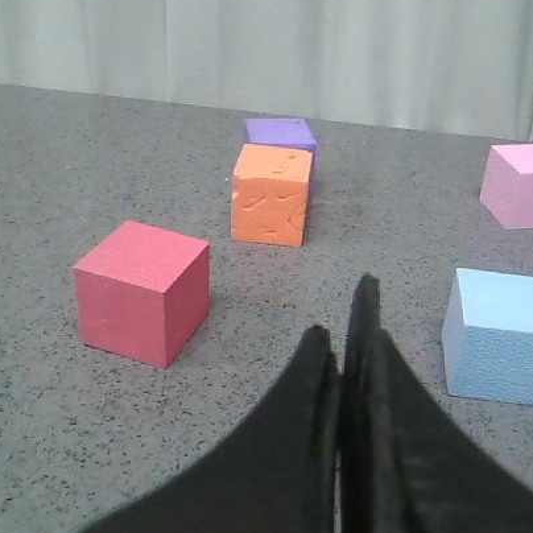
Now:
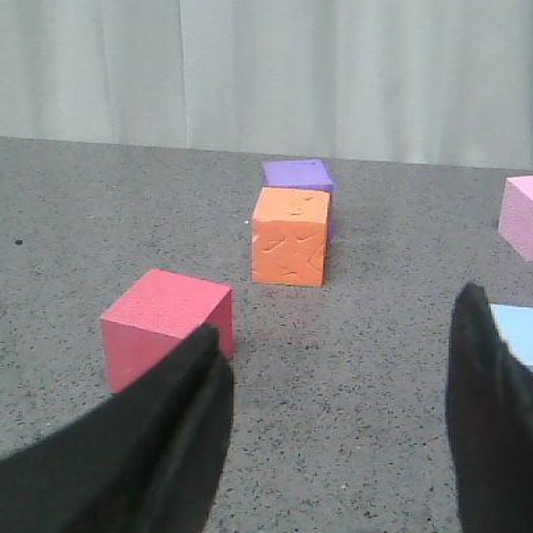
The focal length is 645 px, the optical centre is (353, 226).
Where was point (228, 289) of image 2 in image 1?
[206, 245]
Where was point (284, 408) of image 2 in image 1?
[259, 364]
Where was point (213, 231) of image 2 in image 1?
[192, 187]
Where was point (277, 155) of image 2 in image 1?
[260, 112]
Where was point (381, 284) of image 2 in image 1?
[361, 246]
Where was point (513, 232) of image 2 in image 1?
[495, 200]
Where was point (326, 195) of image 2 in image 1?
[309, 155]
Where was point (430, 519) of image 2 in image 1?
hidden
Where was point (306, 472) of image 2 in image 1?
hidden
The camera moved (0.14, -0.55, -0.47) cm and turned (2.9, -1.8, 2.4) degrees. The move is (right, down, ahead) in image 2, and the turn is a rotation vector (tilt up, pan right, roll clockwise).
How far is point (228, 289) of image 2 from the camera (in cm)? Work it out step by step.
Same point in image 1: (206, 245)
Lens distortion: small
With the camera's turn undone = (206, 245) rotated by (-2.9, 1.8, -2.4) degrees = (228, 283)
Shift in y = 283 - 289 = -6 px, too small to triangulate
Estimated depth ≈ 43.1 cm
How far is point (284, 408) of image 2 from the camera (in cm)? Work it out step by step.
Same point in image 1: (259, 364)
Lens distortion: small
With the camera's turn undone = (259, 364) rotated by (-2.9, 1.8, -2.4) degrees = (285, 401)
Shift in y = 401 - 408 = -7 px, too small to triangulate
Estimated depth ≈ 42.1 cm
